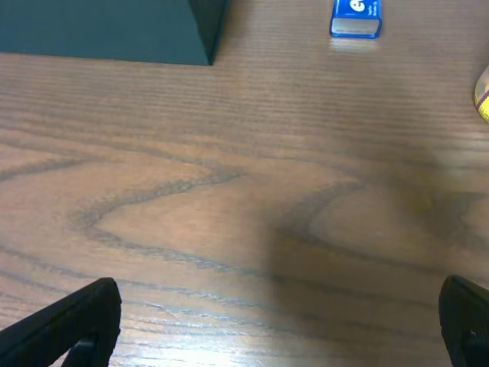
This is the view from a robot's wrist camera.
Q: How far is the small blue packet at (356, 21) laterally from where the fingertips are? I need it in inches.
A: right by 2.4in
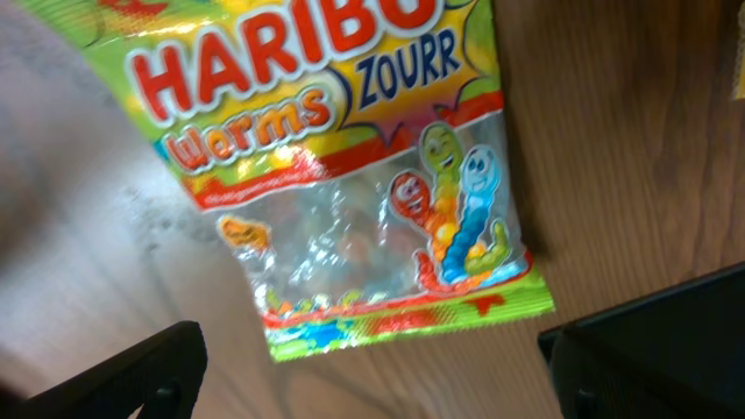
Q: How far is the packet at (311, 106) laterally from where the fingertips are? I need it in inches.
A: left by 0.8in
